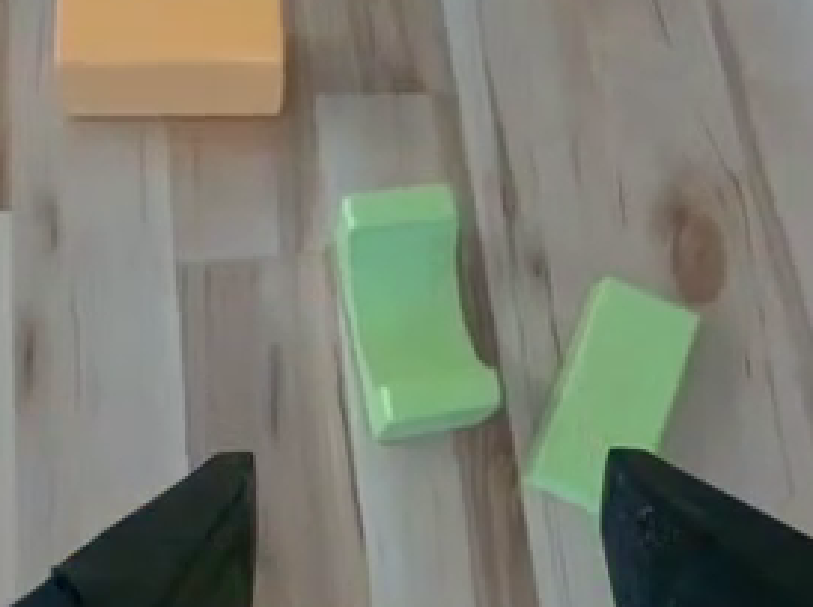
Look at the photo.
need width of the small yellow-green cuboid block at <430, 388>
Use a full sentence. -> The small yellow-green cuboid block at <430, 388> has a width of 3.1 cm.
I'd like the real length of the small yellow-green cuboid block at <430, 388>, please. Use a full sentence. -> Measured end to end, the small yellow-green cuboid block at <430, 388> is approximately 6.3 cm.
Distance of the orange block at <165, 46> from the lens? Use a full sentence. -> Looking through the camera, the orange block at <165, 46> is about 25.8 cm away.
